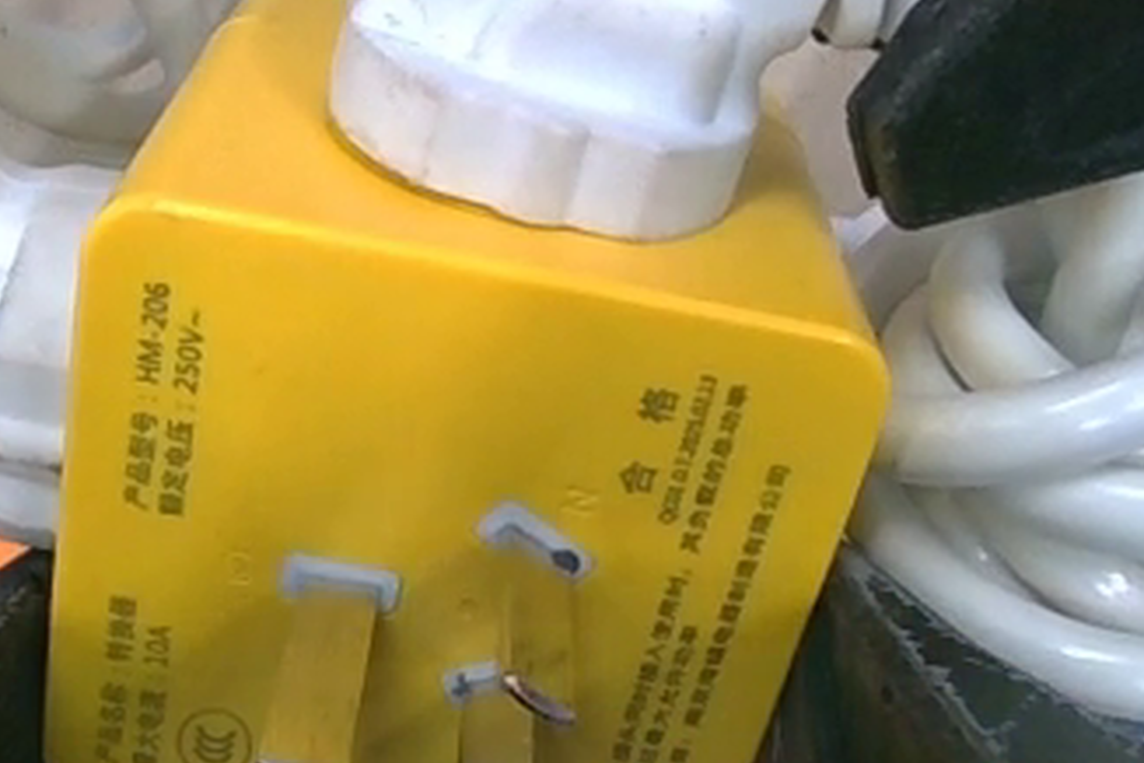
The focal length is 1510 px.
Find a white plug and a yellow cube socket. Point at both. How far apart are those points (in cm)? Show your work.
White plug: pixel (589, 1), depth ≈ 10.9 cm
Yellow cube socket: pixel (474, 439), depth ≈ 11.1 cm
Offset across the image ≈ 3.3 cm
Depth offset = 11.1 - 10.9 = 0.2 cm
Straight-line distance = √(offset across the image² + depth offset²) = √(3.3² + 0.2²) = 3.3 cm
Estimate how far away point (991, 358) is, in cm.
12.3
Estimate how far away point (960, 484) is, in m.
0.122
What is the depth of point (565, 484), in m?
0.113
